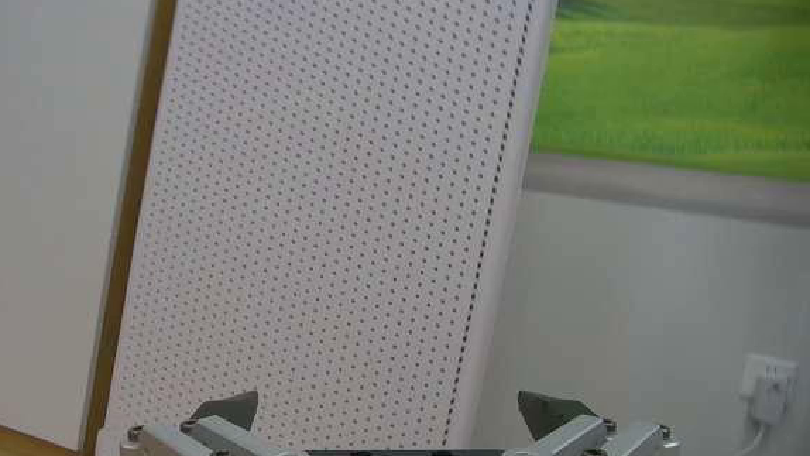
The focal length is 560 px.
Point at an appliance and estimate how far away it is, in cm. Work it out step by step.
Position in the image: (346, 182)
Opposite edges: (149, 174), (506, 238)
Apparent size = √((506 − 149)² + (238 − 174)²) = 363 px
Actual size ≈ 54.1 cm
Distance from the camera = focal length × actual size ÷ apparent size = 560 × 54.1 ÷ 363 = 83.5 cm
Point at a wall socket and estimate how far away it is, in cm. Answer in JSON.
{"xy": [768, 388], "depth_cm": 103.5}
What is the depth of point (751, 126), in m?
1.074
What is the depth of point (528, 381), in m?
1.188
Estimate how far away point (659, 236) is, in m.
1.120
